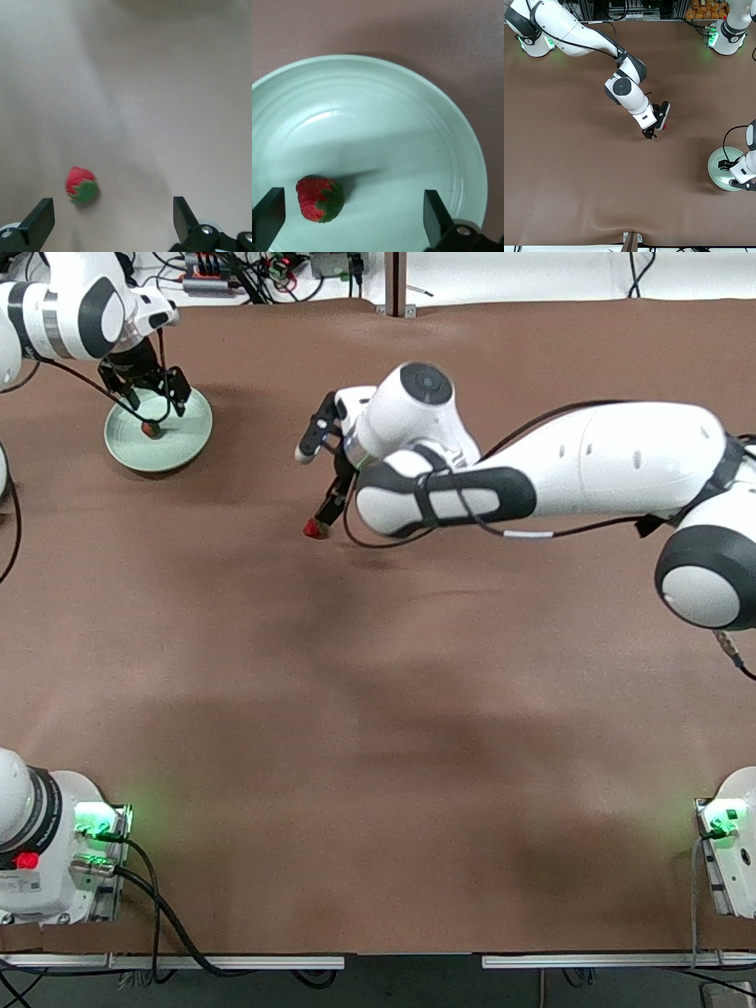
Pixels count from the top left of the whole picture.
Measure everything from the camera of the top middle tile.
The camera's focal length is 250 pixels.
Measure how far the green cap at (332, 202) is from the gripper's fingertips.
0.019 m
